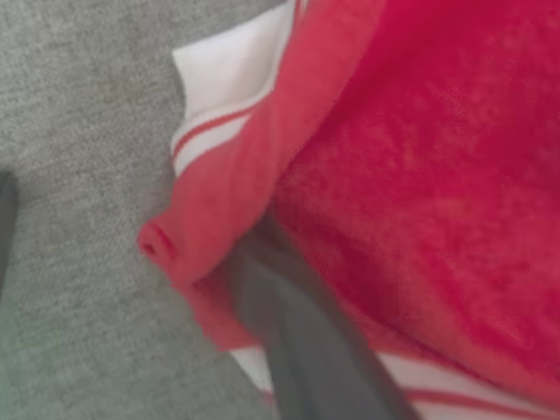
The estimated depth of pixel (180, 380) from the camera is 102mm.
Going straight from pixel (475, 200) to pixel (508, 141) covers 14mm.
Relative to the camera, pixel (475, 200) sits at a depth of 114mm.
